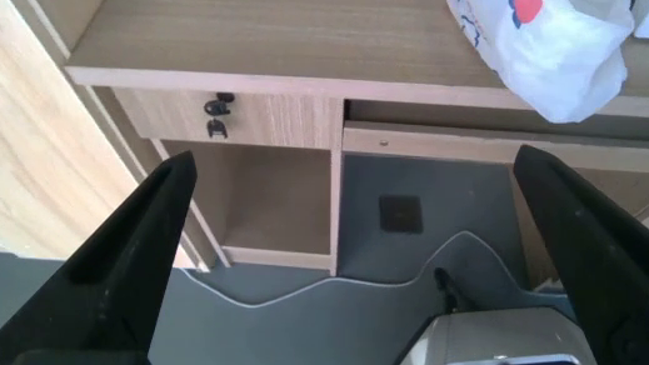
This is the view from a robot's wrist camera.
Please tell me the depth of pixel <338, 296> as seen from the camera. (Unit: millimetres) A rough figure will do. Number only.
1059
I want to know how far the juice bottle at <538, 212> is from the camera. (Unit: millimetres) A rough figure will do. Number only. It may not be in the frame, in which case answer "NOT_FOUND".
NOT_FOUND
Give the pixel coordinates of the grey floor. It may not be in the frame, in which case answer "NOT_FOUND".
<290, 334>
Say the depth of the black handle at <215, 110>. (Unit: millimetres) A rough figure will do. Number only. It may not be in the frame, in which case answer "NOT_FOUND".
506
